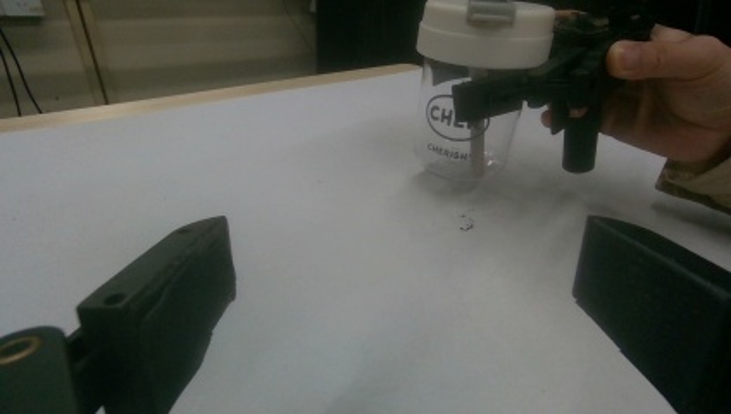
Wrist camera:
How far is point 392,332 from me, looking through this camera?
approx. 177 millimeters
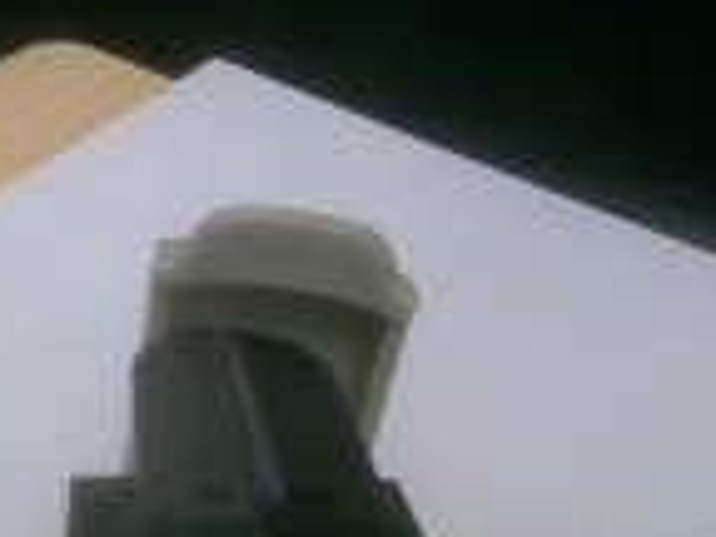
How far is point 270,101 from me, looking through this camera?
approx. 526 millimeters
